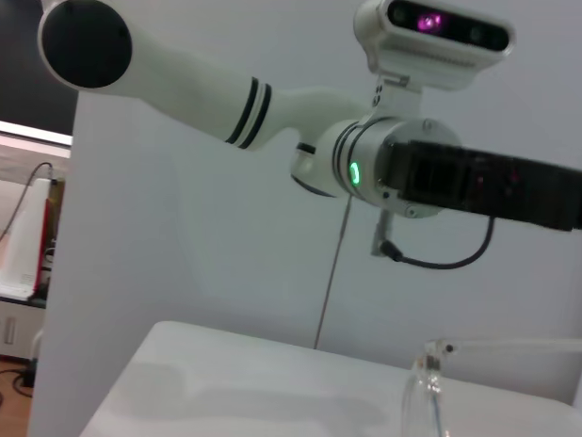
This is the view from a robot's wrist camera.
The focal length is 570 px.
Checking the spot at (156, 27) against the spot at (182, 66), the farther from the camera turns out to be the spot at (156, 27).
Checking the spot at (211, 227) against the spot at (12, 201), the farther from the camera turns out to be the spot at (12, 201).
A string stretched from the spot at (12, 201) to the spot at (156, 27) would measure 127 inches.
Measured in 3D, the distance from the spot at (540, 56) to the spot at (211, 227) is 18 inches.
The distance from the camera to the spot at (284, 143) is 29 inches.
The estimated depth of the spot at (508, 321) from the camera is 31 inches.
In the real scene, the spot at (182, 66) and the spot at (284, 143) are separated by 13 inches, point to point.
